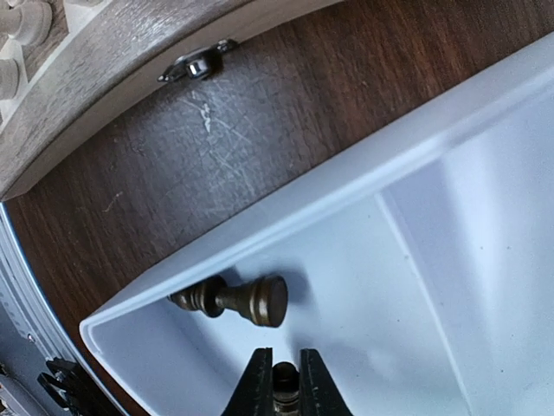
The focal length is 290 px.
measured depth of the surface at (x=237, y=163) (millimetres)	90
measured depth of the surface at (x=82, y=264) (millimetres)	128
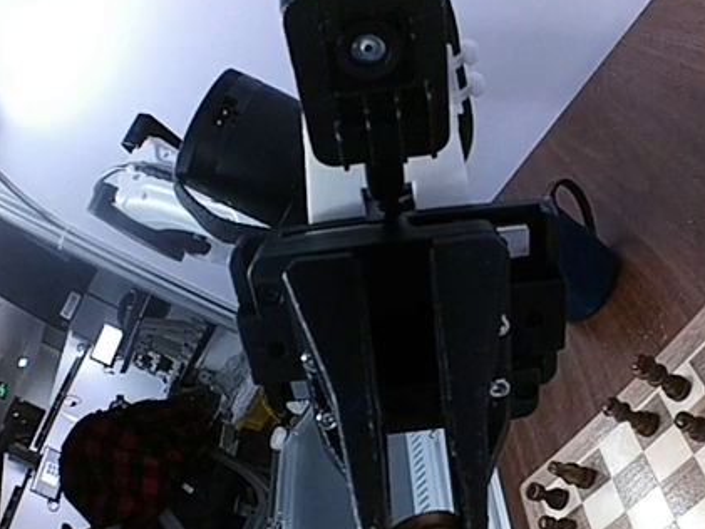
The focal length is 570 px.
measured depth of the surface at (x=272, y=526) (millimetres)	924
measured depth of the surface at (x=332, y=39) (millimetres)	119
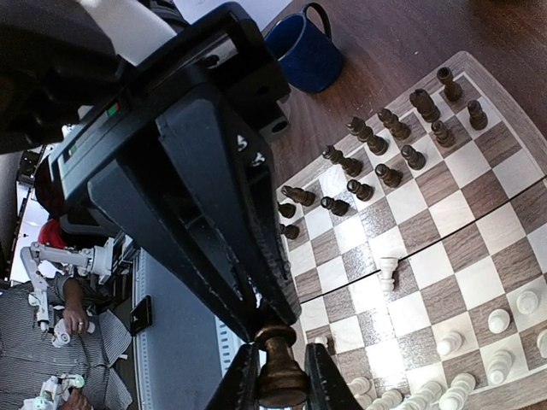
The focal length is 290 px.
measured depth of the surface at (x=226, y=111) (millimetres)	81
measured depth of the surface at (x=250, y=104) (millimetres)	121
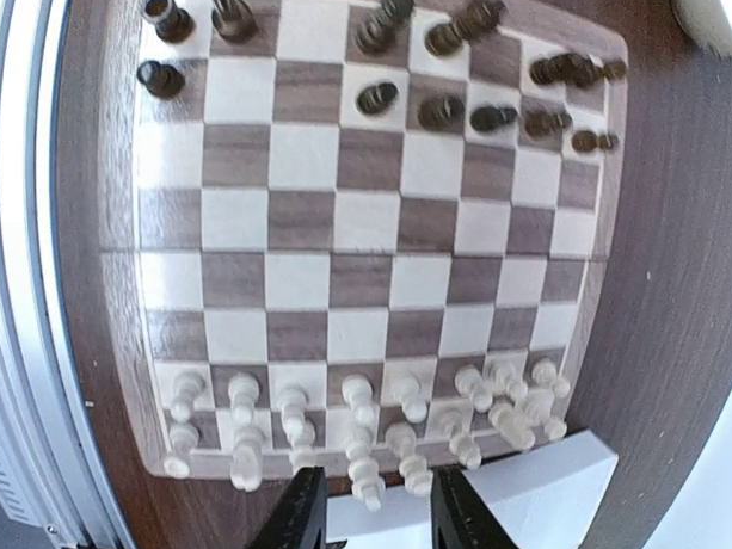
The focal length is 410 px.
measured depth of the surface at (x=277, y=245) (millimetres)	183
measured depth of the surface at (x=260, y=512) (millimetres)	262
